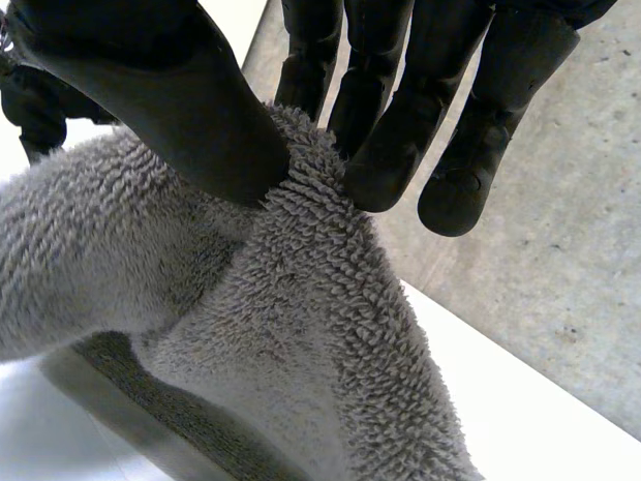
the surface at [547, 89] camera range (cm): 57.0
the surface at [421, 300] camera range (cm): 64.9
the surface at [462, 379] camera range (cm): 49.2
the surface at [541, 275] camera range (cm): 58.0
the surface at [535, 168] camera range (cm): 58.1
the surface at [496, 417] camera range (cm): 44.5
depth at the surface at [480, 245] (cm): 62.6
